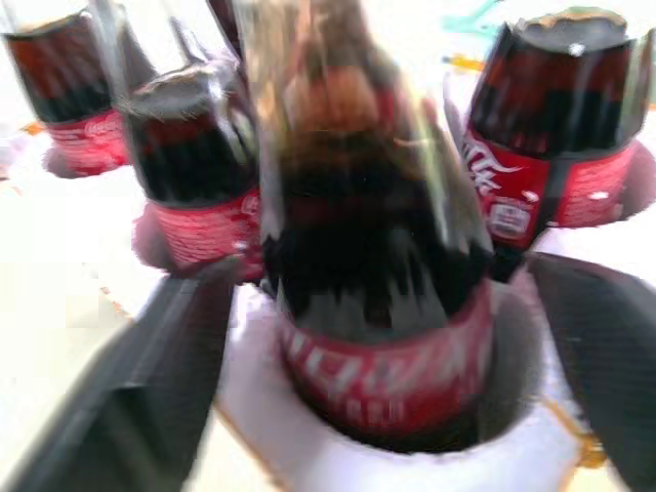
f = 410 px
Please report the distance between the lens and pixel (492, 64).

123 mm

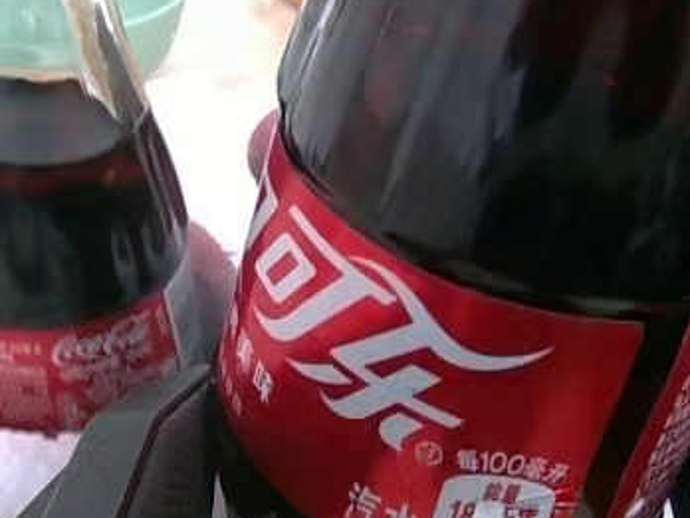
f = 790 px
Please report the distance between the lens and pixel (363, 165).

64 mm

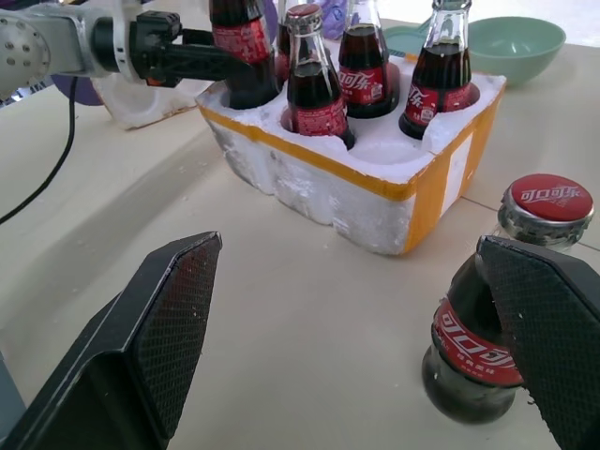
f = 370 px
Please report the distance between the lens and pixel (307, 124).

311 mm

